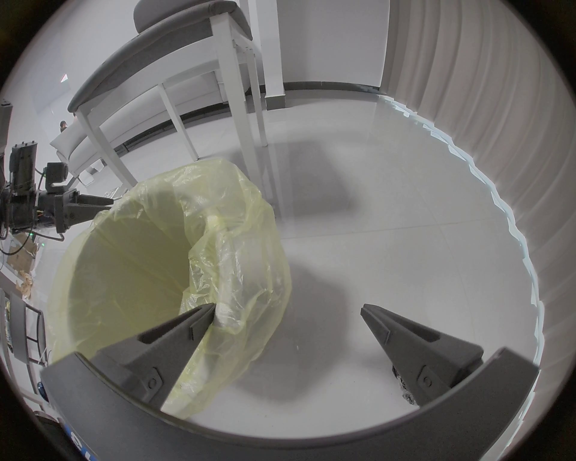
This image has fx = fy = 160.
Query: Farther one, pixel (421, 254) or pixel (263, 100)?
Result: Pixel (263, 100)
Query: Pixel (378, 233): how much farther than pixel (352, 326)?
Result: Approximately 0.104 metres
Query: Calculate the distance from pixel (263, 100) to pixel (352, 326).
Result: Approximately 1.610 metres
